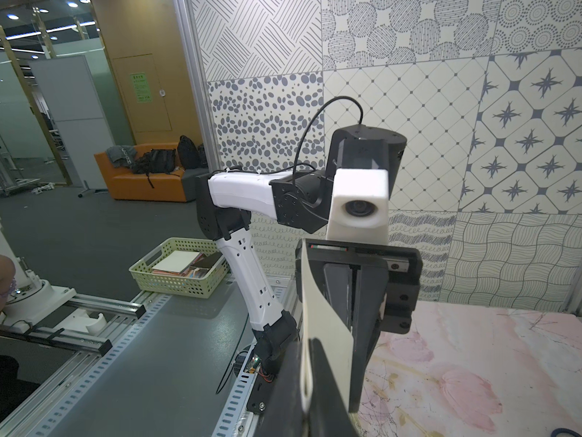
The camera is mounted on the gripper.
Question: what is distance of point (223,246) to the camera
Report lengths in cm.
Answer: 48.9 centimeters

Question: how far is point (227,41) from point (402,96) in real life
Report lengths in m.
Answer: 0.452 meters

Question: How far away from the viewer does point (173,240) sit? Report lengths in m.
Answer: 1.028 meters

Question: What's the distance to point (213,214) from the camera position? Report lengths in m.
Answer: 0.462 meters

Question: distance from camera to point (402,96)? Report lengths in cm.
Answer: 56.4 centimeters

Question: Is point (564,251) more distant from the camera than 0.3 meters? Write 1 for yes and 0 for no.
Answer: 1

